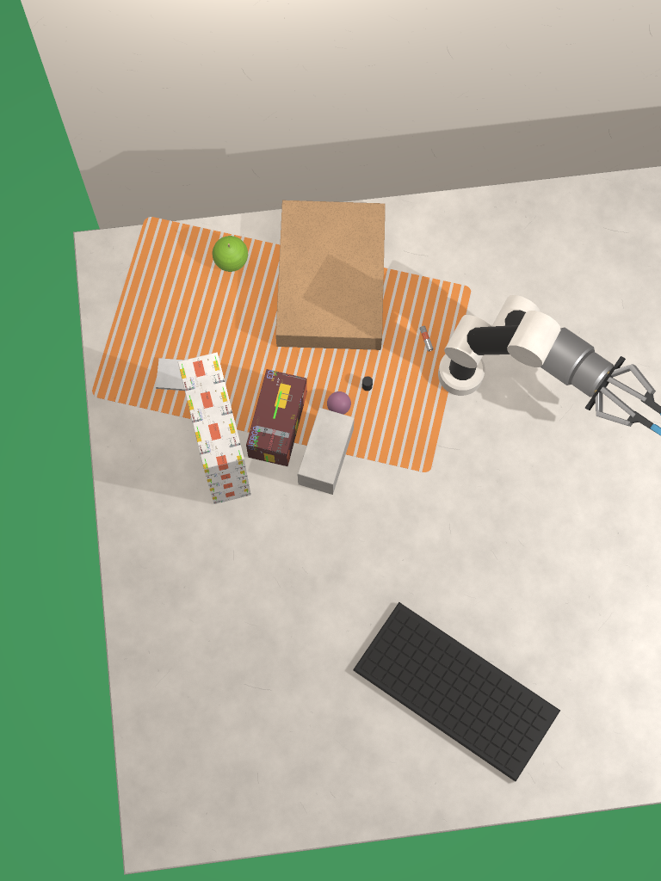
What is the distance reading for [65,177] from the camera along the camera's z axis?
132.61 inches

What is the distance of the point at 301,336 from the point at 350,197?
2.468ft

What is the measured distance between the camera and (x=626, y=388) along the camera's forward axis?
6.914ft

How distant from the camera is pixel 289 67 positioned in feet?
8.062

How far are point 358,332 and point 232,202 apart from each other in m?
0.740

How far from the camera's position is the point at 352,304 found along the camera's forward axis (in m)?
2.311

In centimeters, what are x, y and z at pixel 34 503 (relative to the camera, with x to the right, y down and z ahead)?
(-66.5, 14.2, 312.3)

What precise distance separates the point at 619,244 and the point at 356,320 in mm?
489

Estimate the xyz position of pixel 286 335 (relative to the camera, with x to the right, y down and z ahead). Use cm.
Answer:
(-7.3, -17.3, 229.7)

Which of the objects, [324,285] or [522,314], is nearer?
[522,314]

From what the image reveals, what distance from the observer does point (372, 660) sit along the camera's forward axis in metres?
2.174

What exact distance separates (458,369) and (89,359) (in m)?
0.620

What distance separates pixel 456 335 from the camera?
2167 millimetres

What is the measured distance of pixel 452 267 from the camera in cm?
239.2

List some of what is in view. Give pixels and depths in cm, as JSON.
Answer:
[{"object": "tile", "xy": [169, 375], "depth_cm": 232.1}]

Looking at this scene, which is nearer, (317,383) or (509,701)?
(509,701)

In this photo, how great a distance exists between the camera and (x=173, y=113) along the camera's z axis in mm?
2555

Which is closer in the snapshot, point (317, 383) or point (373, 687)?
point (373, 687)
